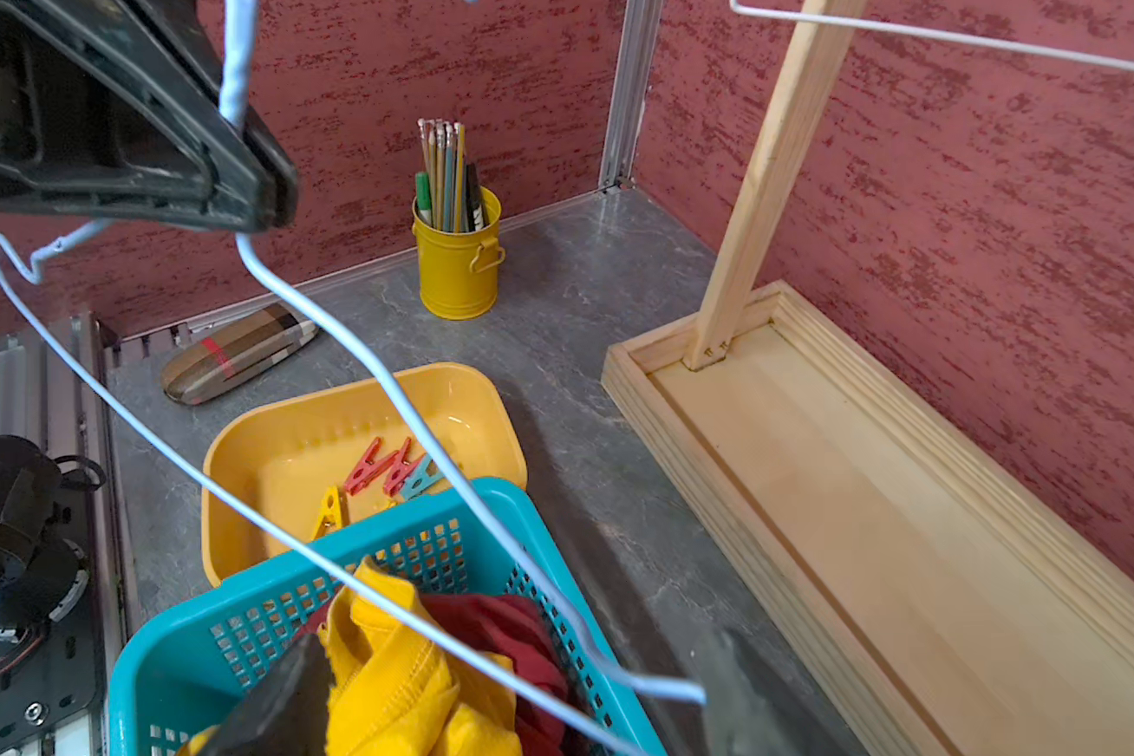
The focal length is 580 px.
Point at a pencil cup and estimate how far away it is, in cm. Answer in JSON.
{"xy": [459, 256], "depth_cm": 61.6}
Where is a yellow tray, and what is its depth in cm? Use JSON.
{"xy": [290, 447], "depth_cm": 53.2}
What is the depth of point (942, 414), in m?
0.536
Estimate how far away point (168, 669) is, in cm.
34.9
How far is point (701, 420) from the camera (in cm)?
58.3
